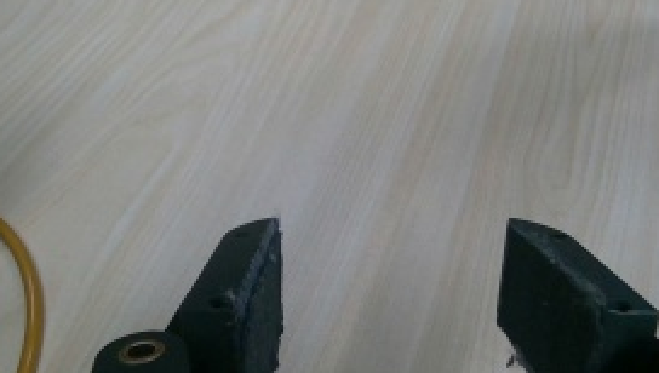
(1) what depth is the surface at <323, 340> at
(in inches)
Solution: 7.0 in
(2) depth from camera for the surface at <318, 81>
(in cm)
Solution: 25.5 cm
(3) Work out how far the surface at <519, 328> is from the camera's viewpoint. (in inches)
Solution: 3.8 in
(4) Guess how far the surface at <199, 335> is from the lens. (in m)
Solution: 0.073 m
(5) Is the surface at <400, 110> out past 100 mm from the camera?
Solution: yep
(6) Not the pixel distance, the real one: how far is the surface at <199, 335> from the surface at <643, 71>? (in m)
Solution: 0.263 m
